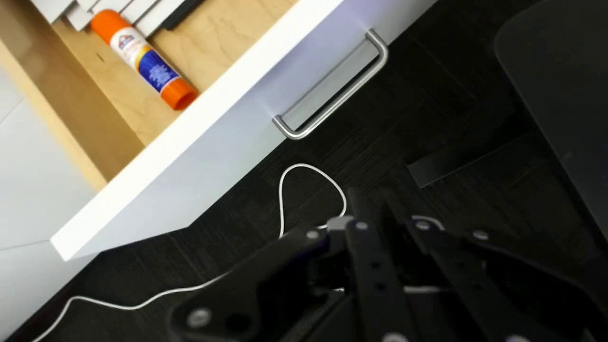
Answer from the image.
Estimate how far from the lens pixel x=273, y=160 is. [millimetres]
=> 983 mm
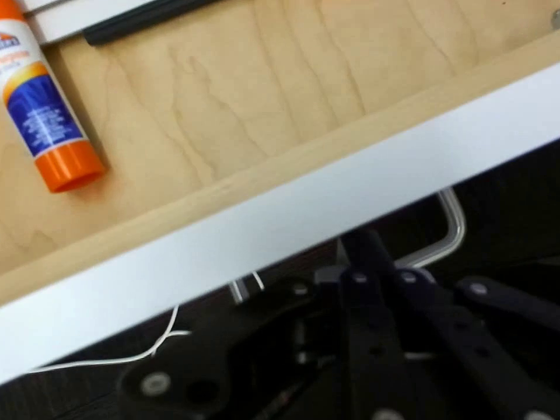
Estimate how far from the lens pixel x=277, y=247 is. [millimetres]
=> 119 mm
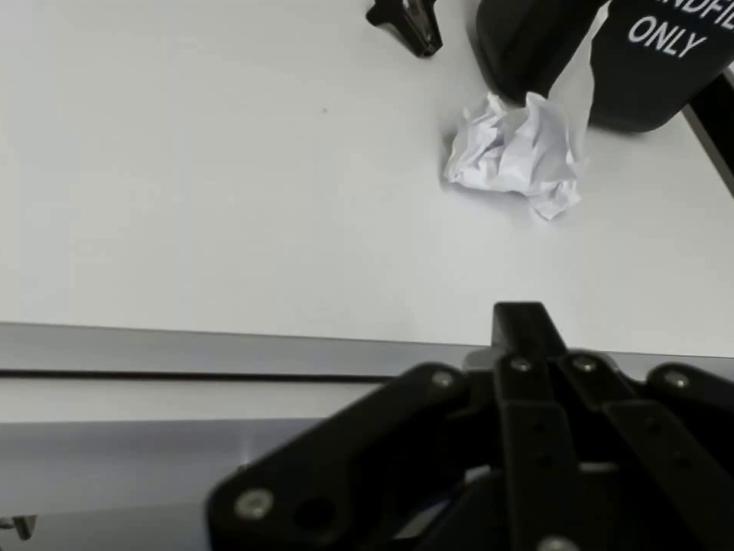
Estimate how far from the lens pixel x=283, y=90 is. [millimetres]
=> 316 mm
